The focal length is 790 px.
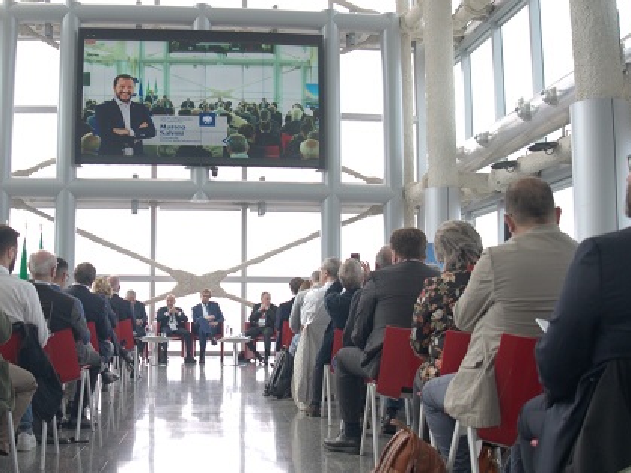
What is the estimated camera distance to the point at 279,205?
53.4 feet

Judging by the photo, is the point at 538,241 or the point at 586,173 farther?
the point at 586,173

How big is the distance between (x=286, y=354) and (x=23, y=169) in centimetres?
936

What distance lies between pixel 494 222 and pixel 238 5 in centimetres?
651

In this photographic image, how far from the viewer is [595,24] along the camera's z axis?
8519mm

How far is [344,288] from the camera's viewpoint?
5.74 m

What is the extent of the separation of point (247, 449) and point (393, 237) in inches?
62.1

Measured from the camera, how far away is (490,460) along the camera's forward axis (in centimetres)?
390

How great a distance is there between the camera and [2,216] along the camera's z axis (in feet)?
41.4

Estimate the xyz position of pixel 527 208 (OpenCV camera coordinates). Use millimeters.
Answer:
(716, -89, 2849)

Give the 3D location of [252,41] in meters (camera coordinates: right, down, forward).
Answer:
(-1.09, -3.24, 13.44)

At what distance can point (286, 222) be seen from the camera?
16.8 m

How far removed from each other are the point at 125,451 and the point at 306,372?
2.35 m

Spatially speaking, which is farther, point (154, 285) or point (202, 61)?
point (154, 285)

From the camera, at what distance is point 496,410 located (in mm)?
2564

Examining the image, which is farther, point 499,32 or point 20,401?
point 499,32

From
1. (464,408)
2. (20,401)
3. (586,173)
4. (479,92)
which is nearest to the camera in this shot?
(464,408)

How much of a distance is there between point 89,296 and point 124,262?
1011 centimetres

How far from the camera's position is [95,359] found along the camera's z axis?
17.7 ft

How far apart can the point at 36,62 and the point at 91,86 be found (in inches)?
118

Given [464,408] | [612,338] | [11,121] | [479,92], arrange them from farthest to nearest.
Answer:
1. [479,92]
2. [11,121]
3. [464,408]
4. [612,338]

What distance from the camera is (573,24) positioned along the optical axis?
8.76m

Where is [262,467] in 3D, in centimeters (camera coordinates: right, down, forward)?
(-29, 126, 423)
